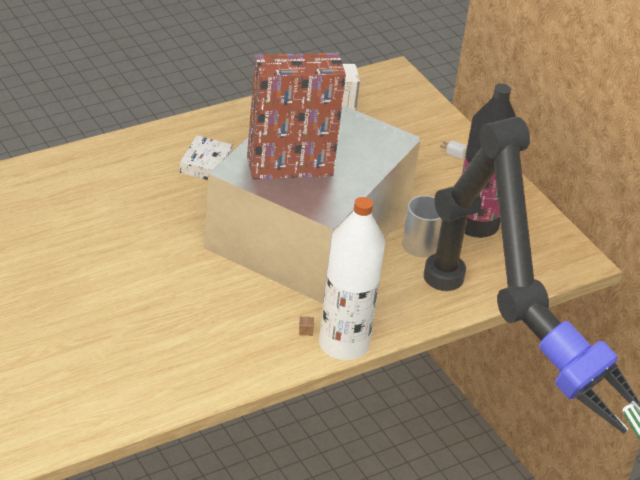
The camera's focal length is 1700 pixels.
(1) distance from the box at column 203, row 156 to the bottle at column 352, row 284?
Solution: about 0.58 m
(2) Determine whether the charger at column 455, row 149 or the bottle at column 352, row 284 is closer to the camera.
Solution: the bottle
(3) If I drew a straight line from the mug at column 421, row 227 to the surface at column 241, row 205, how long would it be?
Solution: about 0.34 m
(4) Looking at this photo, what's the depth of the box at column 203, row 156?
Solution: about 3.24 m
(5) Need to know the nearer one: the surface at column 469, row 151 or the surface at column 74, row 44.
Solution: the surface at column 469, row 151
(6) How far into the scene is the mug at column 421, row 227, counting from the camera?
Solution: about 3.07 m
